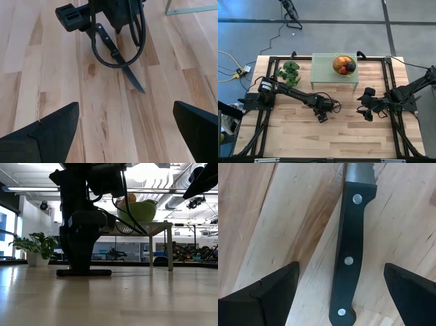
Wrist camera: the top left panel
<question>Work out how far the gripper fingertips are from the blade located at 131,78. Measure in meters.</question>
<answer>0.209 m.</answer>
